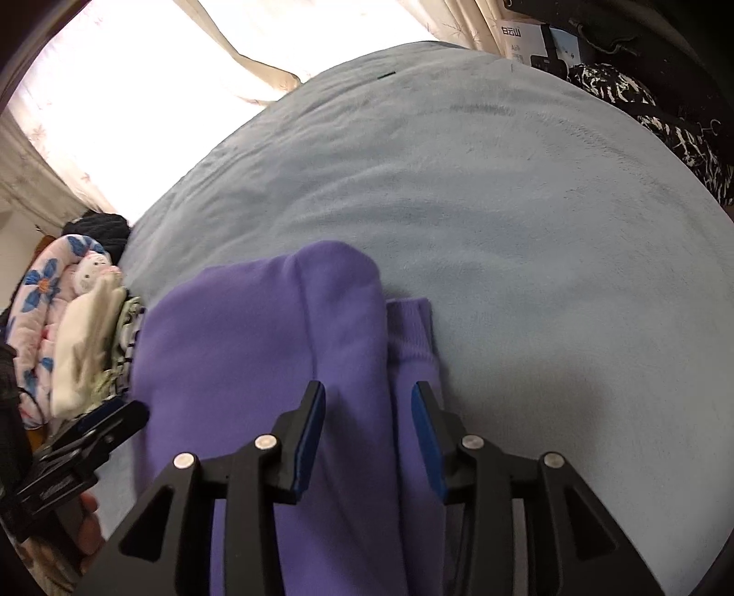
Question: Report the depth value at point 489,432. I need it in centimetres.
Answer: The distance from the camera to point 489,432 is 14.0 cm.

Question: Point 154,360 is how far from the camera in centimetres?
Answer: The camera sees point 154,360 at a depth of 15.2 cm.

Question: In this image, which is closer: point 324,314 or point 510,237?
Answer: In this photo, of point 324,314 and point 510,237, the one closer to the camera is point 324,314.

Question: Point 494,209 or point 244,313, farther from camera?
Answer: Depth comparison of point 494,209 and point 244,313: the farther is point 494,209.

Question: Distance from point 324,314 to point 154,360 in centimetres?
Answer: The 3D distance between point 154,360 and point 324,314 comes to 12.9 cm.

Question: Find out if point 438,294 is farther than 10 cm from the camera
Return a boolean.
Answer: true

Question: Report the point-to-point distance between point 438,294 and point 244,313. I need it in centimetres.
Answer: The direct distance between point 438,294 and point 244,313 works out to 12.9 cm.

